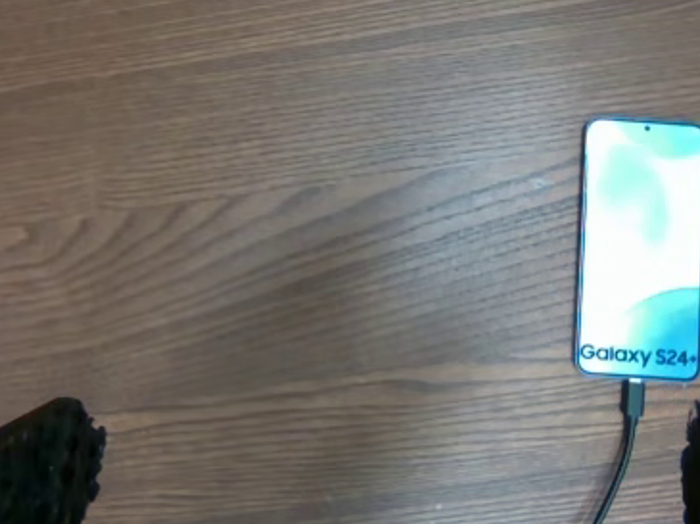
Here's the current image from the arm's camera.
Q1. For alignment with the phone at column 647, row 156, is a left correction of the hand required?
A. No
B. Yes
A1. A

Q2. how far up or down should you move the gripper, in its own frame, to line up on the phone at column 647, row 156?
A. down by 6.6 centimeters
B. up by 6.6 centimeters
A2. A

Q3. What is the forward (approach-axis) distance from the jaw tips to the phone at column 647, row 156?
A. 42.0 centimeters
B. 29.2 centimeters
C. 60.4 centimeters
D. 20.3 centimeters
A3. B

